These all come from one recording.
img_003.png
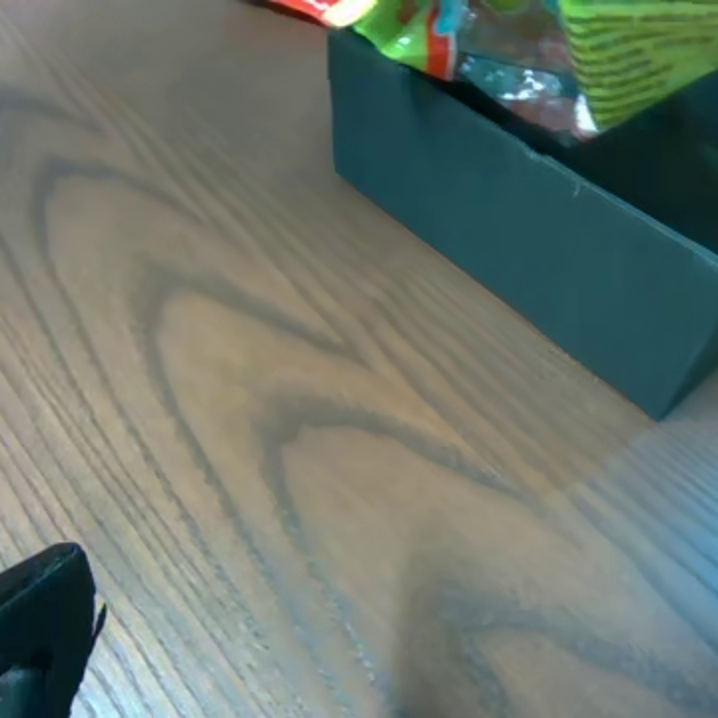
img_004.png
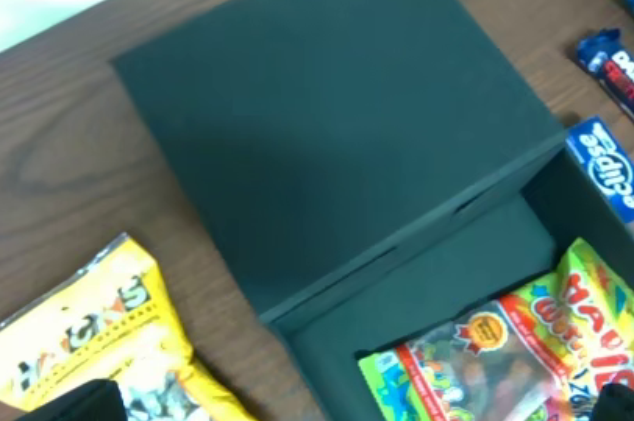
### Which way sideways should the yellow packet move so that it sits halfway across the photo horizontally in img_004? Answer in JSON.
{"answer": "right"}

